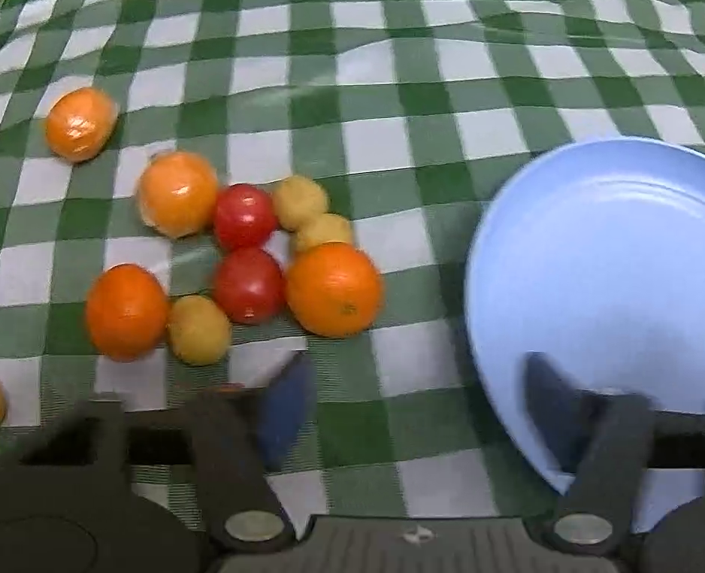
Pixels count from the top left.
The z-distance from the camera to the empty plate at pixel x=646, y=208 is 24.8 cm.
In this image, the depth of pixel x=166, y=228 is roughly 23.1 cm.
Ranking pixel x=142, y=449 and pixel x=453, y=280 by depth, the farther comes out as pixel x=453, y=280.
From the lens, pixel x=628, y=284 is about 23.1 cm away.
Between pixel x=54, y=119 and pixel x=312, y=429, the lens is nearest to pixel x=312, y=429.
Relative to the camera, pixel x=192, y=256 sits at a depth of 24.5 cm.
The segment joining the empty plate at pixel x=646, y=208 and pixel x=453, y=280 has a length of 10.8 cm.
